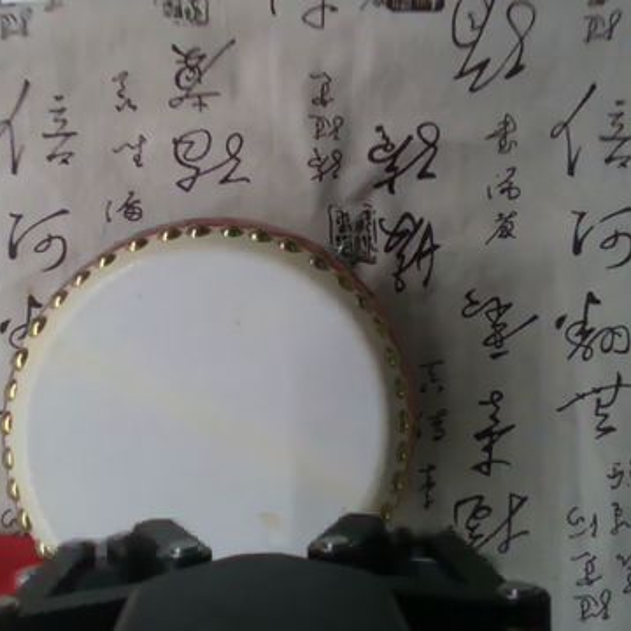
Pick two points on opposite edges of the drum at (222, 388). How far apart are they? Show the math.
True size: about 15.9 cm
Edges: (6, 388), (409, 388)
Size in pixels = 409 - 6 = 403 px
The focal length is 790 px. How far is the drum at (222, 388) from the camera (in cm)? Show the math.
Depth = focal length * true size / size in pixels = 790 * 15.9 / 403 = 31.2 cm
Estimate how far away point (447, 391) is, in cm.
42.0
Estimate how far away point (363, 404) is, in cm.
30.7
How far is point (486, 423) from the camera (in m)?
0.42
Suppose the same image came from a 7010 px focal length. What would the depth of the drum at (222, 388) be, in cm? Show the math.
Depth = focal length * true size / size in pixels = 7010 * 15.9 / 403 = 276.6 cm
